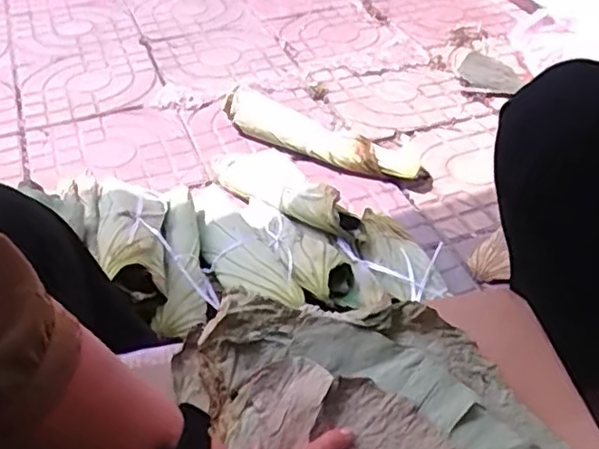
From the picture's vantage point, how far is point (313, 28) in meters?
1.582

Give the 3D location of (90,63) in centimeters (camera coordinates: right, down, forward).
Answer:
(-48.0, -36.9, 148.5)

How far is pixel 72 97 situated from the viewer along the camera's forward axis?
1.368 metres

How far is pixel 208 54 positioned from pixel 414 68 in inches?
18.94

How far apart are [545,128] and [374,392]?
0.307 meters

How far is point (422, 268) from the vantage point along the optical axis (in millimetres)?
902

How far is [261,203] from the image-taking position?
101.3 centimetres

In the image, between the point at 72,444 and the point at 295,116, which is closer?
the point at 72,444

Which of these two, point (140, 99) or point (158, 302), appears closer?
point (158, 302)

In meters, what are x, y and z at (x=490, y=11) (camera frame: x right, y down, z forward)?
(0.466, -0.520, 1.544)

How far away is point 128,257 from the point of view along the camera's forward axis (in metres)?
0.696

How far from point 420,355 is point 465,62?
1027mm

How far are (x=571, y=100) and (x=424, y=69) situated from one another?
2.752 ft

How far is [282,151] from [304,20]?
0.586m

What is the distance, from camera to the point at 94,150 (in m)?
1.234

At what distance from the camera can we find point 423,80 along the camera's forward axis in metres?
1.352

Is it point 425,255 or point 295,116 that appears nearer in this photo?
point 425,255

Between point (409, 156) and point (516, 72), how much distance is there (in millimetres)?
379

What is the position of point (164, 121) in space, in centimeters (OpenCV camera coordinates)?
(-26.6, -20.3, 127.2)

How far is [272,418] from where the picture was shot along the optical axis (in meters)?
0.464

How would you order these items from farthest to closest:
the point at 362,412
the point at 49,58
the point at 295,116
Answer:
the point at 49,58, the point at 295,116, the point at 362,412

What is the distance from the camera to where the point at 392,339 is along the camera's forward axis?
50.2 cm

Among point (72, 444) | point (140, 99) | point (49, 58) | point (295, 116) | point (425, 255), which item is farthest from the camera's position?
point (49, 58)
